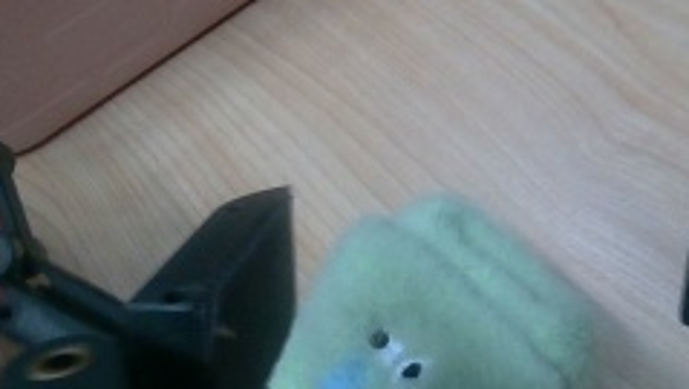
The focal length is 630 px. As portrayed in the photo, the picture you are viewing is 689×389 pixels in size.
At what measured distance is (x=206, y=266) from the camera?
0.252 ft

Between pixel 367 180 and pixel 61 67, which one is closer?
pixel 367 180

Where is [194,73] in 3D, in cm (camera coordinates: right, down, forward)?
(-6.3, -5.2, 28.2)

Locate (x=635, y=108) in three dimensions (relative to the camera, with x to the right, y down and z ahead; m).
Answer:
(0.099, -0.030, 0.202)

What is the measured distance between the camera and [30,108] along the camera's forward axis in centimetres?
27.0

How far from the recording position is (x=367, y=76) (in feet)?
0.82

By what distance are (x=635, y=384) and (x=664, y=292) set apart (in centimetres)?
2.8

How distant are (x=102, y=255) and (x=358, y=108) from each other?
108mm

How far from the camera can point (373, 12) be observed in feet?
0.89

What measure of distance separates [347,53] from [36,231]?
14.0 cm

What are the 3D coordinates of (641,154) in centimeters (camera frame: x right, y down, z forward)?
(9.6, -1.3, 19.2)

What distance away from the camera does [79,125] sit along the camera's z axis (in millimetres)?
286

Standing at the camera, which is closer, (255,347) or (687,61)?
(255,347)

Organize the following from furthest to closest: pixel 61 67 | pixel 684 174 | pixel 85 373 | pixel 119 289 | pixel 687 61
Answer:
1. pixel 61 67
2. pixel 119 289
3. pixel 687 61
4. pixel 684 174
5. pixel 85 373

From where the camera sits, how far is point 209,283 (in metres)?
0.07

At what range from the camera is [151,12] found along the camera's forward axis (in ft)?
0.89

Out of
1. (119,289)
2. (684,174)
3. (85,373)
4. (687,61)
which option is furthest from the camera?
(119,289)

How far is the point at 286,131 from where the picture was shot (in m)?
0.25

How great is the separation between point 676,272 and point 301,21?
0.614ft

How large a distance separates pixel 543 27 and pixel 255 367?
0.648 feet

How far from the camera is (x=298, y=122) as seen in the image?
9.75 inches

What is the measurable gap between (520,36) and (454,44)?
2.6 cm

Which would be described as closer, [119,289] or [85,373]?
[85,373]
